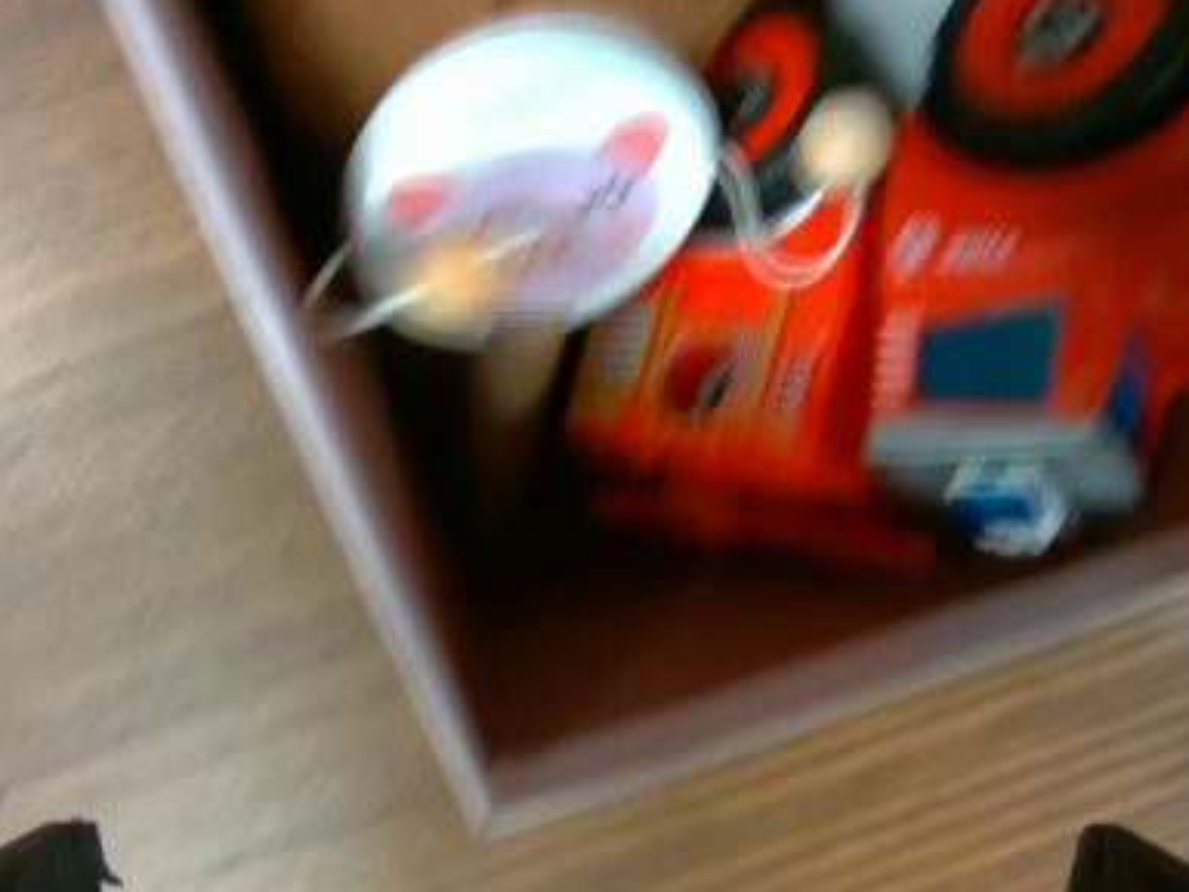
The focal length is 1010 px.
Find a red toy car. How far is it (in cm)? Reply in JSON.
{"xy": [943, 384], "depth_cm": 12.6}
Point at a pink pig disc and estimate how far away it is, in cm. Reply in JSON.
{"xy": [538, 137], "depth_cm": 12.1}
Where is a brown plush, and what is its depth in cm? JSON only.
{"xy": [353, 20], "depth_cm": 11.5}
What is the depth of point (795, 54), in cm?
13.5
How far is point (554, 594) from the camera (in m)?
0.18
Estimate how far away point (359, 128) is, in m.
0.12
